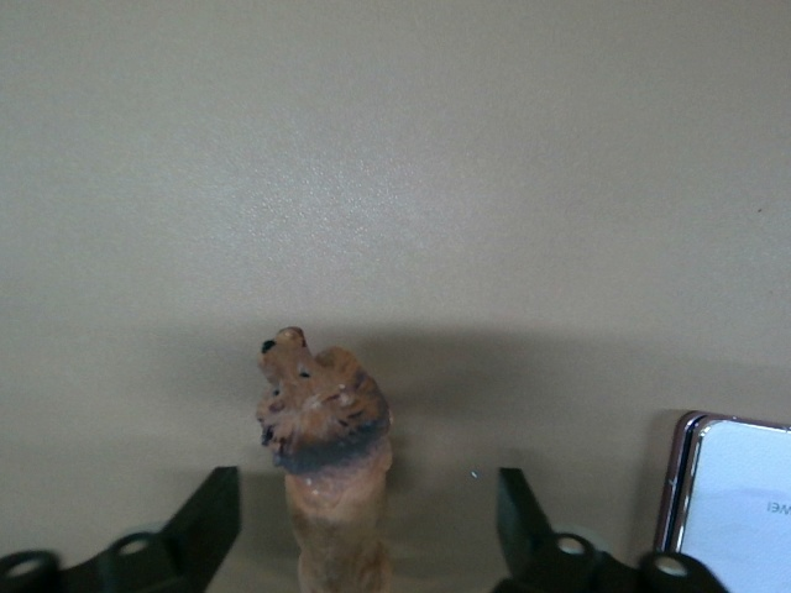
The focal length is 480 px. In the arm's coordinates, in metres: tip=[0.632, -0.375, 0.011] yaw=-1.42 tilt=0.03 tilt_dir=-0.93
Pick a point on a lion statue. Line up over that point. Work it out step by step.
Lion statue: pixel (326, 465)
Spot straight below the gripper: (369, 482)
Gap right in the picture ≈ -0.008 m
Gap up in the picture ≈ 0.025 m
Picture right, in the arm's axes = (cos(yaw), sin(yaw)) = (cos(-1.42), sin(-1.42)) = (0.150, -0.989)
Picture up, in the arm's axes = (-sin(yaw), cos(yaw)) = (0.989, 0.150)
Move = gap right × picture right + gap up × picture up = -0.008 × (0.150, -0.989) + 0.025 × (0.989, 0.150) = (0.024, 0.012) m
New position = tip + move = (0.632, -0.375) + (0.024, 0.012) = (0.656, -0.363) m
Length of the move = √(0.024² + 0.012²) = 0.027 m
Lined up already (within 0.02 m)? 0.027 ≥ 0.02, so no
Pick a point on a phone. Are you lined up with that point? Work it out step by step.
Phone: pixel (728, 505)
Spot straight below the gripper: (369, 482)
Gap right in the picture ≈ 0.136 m
Gap up in the picture ≈ -0.021 m
Picture right, in the arm's axes = (cos(yaw), sin(yaw)) = (cos(-1.42), sin(-1.42)) = (0.150, -0.989)
Picture up, in the arm's axes = (-sin(yaw), cos(yaw)) = (0.989, 0.150)
Move = gap right × picture right + gap up × picture up = 0.136 × (0.150, -0.989) + (-0.021) × (0.989, 0.150) = (0.000, -0.138) m
New position = tip + move = (0.632, -0.375) + (0.000, -0.138) = (0.632, -0.513) m
Length of the move = √(0.000² + (-0.138)²) = 0.138 m
Lined up (within 0.02 m)? 0.138 ≥ 0.02, so no
